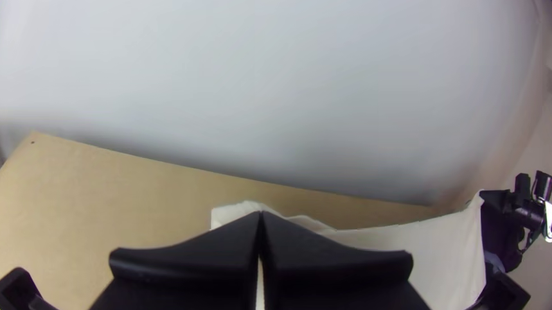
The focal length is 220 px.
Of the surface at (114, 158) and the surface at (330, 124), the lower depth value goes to the surface at (114, 158).
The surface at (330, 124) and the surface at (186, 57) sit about 28.8 centimeters from each other.
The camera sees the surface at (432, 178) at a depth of 61.5 centimeters.
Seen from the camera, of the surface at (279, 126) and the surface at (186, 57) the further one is the surface at (279, 126).
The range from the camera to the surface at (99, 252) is 13.9 centimeters.
